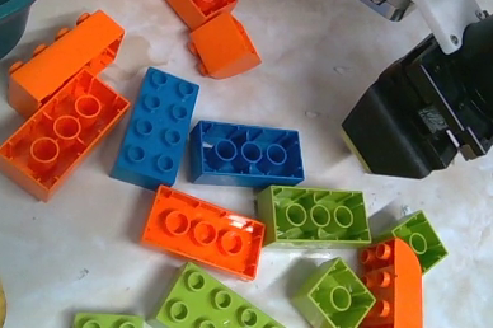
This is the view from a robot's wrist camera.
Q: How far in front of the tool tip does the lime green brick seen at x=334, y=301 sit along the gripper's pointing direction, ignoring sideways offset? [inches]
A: 5.3 inches
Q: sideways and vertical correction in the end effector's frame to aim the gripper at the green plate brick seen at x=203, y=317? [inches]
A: 0.9 inches left and 4.8 inches down
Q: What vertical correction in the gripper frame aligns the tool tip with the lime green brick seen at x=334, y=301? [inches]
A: 5.8 inches down
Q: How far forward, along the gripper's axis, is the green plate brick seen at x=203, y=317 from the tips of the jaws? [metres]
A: 0.101 metres
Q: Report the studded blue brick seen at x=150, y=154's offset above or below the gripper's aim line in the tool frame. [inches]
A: 2.6 inches down
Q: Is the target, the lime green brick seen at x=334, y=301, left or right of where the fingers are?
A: Right
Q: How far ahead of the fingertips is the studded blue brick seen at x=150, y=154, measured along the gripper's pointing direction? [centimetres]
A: 15.6 centimetres
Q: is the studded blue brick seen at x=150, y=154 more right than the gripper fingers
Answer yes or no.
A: No
